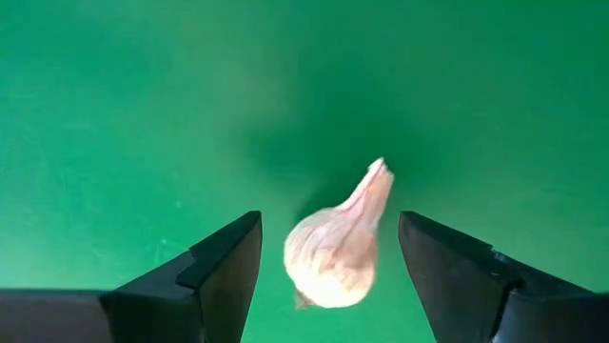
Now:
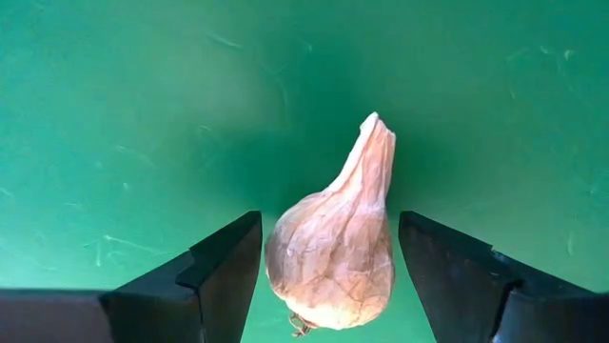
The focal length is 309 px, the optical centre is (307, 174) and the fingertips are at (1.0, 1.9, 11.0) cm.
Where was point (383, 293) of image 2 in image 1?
[366, 285]
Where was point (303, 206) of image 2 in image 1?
[319, 216]
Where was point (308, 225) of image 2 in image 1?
[321, 231]
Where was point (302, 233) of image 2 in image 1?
[315, 236]
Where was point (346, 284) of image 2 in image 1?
[341, 276]
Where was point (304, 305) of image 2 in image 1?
[308, 287]
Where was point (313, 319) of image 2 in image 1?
[312, 298]
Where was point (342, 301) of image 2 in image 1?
[336, 287]
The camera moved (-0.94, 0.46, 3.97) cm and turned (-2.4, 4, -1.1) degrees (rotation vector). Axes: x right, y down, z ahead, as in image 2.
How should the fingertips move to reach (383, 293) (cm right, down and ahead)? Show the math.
Match in image 1: (366, 285)
Lens distortion: small
Without the rotation = (366, 285) rotated by (2.4, -4, 1.1) degrees = (341, 270)
Disparity in x = 341 - 383 = -42 px
Pixels from centre = 341 - 307 = 34 px
Depth = (focal length · move right - pixels from centre · move ahead) / disparity = (309 · (-0.94) - 34 · 3.97) / (-42) = (-290.46 - 134.98) / (-42) = -425.44 / (-42) = 10.1 cm
Right of the camera = (x - centre x) · depth / focal length = (383 - 307) · 10.1 / 309 = 2.5 cm
Down from the camera = (y - centre y) · depth / focal length = (293 - 174) · 10.1 / 309 = 3.9 cm
From the fingertips = (right, down, depth) - fingertips = (2.5, 3.9, 10.1) - (1.0, 1.9, 11.0) = (1.5, 2.0, -0.9) cm
Between the fingers? maybe
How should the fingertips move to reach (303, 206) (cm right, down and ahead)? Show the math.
Match in image 1: (319, 216)
Lens distortion: small
Without the rotation = (319, 216) rotated by (2.4, -4, 1.1) degrees = (297, 203)
Disparity in x = 297 - 303 = -6 px, too small to triangulate
Estimated depth ≈ 10.5 cm
Right of the camera = (x - centre x) · depth / focal length = (303 - 307) · 10.5 / 309 = -0.1 cm
Down from the camera = (y - centre y) · depth / focal length = (206 - 174) · 10.5 / 309 = 1.1 cm
From the fingertips = (right, down, depth) - fingertips = (-0.1, 1.1, 10.5) - (1.0, 1.9, 11.0) = (-1.1, -0.8, -0.5) cm
Between the fingers? yes
